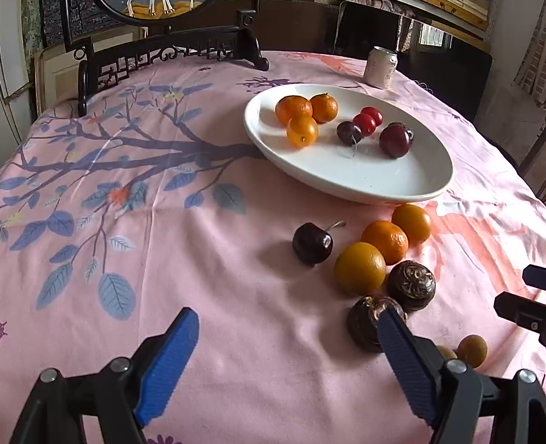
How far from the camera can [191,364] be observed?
145mm

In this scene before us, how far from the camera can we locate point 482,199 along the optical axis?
0.29m

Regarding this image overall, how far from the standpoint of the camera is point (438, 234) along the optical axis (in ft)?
0.78

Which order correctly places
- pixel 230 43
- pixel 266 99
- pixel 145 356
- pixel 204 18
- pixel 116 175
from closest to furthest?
1. pixel 145 356
2. pixel 116 175
3. pixel 266 99
4. pixel 230 43
5. pixel 204 18

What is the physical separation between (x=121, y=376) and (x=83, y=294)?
143 mm

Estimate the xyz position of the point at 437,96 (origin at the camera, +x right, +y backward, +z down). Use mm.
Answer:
(886, -1187, -702)

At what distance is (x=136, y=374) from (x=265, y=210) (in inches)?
7.23

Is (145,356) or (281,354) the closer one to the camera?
(145,356)

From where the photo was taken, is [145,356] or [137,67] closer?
[145,356]

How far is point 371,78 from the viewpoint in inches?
20.45

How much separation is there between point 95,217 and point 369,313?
24.2 cm

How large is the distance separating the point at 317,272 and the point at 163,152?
0.22 m

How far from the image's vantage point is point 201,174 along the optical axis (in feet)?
0.87

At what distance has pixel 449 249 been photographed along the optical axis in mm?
227

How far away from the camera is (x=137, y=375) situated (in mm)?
65

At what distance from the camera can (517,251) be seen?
0.750ft

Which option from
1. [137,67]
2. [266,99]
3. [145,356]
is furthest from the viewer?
[137,67]

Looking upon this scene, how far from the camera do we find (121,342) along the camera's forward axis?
0.15m

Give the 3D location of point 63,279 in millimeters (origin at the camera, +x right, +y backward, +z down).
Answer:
(-172, -171, 43)

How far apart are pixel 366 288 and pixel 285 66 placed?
0.56 meters

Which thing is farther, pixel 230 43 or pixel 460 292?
pixel 230 43

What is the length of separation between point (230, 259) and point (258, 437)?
0.413 feet

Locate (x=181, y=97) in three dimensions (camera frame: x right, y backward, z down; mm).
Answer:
(-147, -387, -199)
